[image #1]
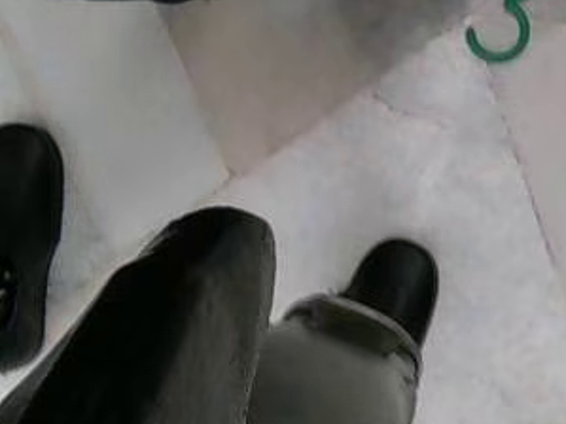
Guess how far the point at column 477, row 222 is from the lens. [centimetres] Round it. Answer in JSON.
{"answer_cm": 62}
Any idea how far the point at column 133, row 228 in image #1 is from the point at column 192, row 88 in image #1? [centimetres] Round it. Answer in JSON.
{"answer_cm": 13}
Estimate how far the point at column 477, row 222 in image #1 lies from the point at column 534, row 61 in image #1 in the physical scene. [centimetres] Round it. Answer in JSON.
{"answer_cm": 14}
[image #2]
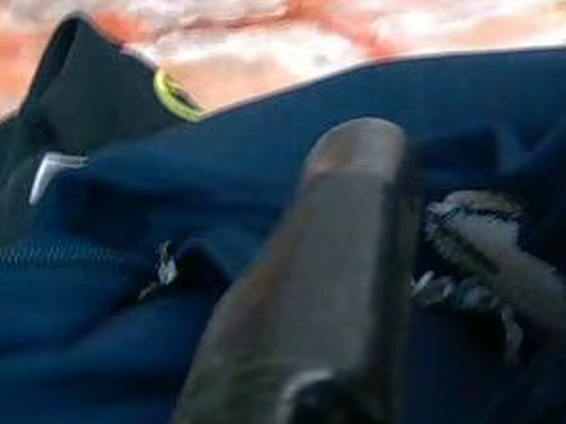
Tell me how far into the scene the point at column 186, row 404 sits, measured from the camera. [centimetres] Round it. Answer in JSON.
{"answer_cm": 7}
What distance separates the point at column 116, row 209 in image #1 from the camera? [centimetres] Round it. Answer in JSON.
{"answer_cm": 66}
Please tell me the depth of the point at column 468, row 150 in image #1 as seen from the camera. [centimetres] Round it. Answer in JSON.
{"answer_cm": 61}
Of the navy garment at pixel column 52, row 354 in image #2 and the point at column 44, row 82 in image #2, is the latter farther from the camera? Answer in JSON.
{"answer": true}
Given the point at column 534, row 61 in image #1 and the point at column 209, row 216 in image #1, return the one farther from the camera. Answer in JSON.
{"answer": "point at column 534, row 61 in image #1"}
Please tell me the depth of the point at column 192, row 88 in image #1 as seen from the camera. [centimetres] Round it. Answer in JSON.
{"answer_cm": 64}
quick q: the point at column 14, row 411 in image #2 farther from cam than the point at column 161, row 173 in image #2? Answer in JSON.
{"answer": false}
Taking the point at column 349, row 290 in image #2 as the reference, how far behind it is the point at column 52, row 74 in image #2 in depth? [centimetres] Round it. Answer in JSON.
{"answer_cm": 19}
